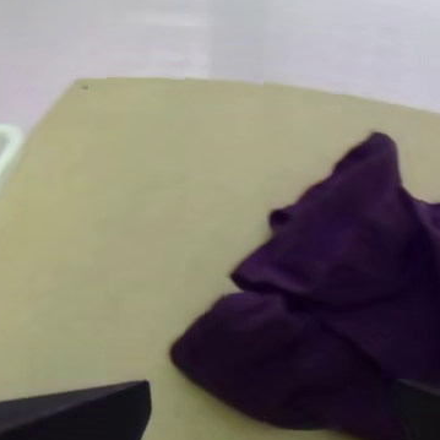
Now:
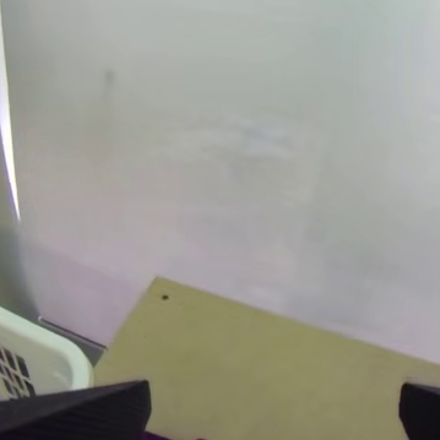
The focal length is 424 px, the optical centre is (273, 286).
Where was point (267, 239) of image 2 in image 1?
[173, 44]
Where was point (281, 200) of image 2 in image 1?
[177, 5]
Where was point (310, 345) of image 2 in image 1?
[214, 90]
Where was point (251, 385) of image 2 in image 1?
[163, 117]
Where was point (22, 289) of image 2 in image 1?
out of view
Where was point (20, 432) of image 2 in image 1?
on the gripper
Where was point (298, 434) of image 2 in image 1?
[207, 138]
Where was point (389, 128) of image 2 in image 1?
out of view
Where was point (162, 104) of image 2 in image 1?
out of view
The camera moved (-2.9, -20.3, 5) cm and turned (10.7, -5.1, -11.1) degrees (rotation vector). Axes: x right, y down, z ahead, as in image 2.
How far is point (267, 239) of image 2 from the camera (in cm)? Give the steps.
Same point in image 1: (173, 44)
Lens distortion: too large to triangulate
Depth by eye ≈ 55.4 cm
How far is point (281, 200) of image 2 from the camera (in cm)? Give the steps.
Same point in image 1: (177, 5)
Lens distortion: too large to triangulate
Depth by eye ≈ 51.0 cm
